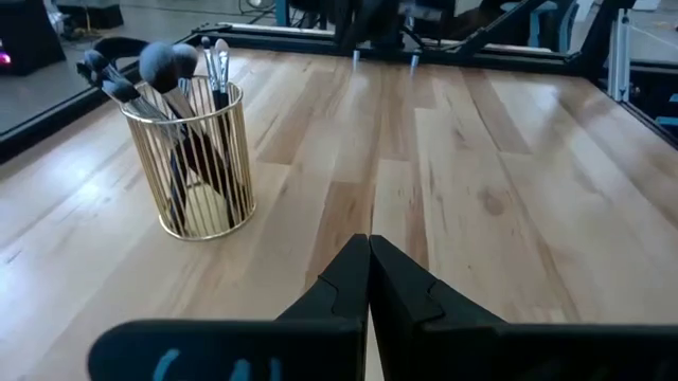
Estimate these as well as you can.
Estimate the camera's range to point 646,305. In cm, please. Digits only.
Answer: 23.4
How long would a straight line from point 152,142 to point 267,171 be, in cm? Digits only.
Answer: 13.0
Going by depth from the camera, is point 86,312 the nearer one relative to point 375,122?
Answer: yes
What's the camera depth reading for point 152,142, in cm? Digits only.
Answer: 21.7
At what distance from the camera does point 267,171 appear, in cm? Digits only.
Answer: 33.8
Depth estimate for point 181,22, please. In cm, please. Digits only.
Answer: 339.5
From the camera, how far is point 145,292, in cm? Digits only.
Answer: 22.2
